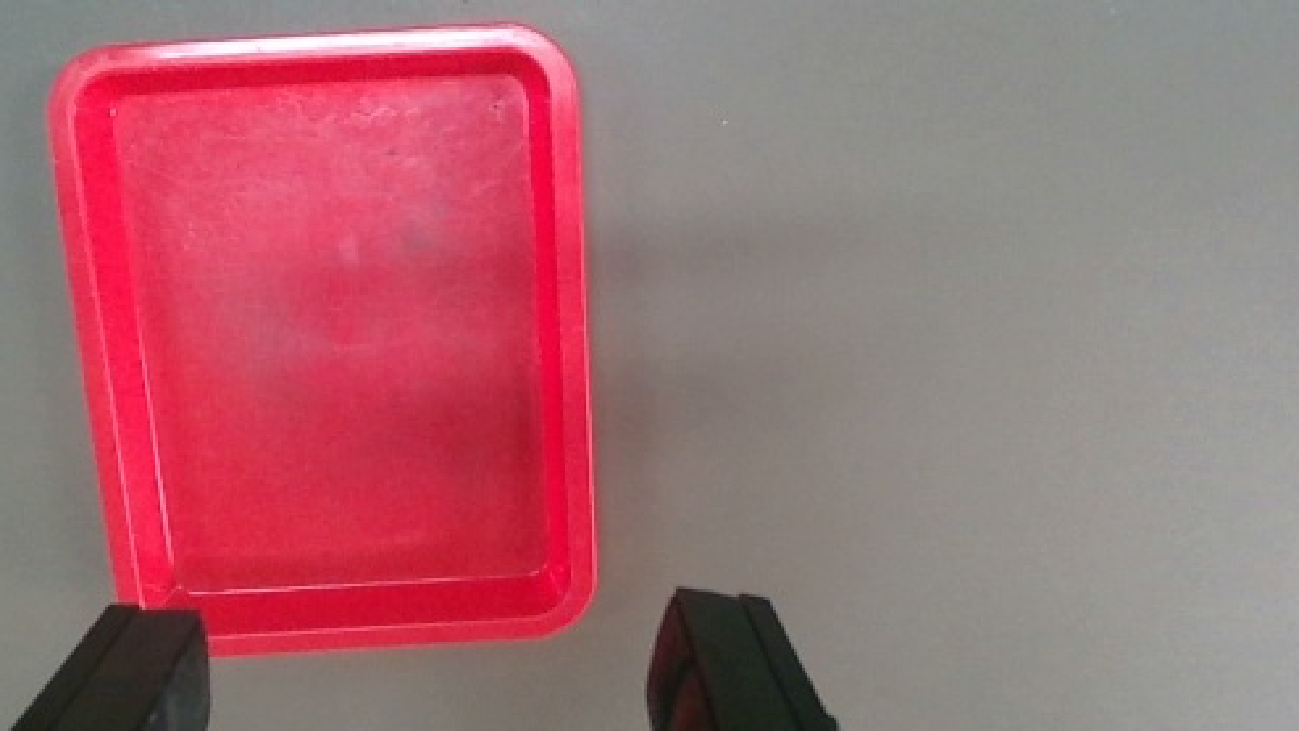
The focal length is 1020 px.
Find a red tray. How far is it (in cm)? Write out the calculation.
Location: (324, 230)
Endpoints: (309, 38), (343, 644)
Apparent size = sqrt((343 - 309)^2 + (644 - 38)^2) = 607 px
Real size: about 32.9 cm
Depth = focal length * real size / apparent size = 1020 * 32.9 / 607 = 55.3 cm
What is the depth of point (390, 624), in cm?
56.9
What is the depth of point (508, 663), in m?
0.606
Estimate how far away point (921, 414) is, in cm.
57.8
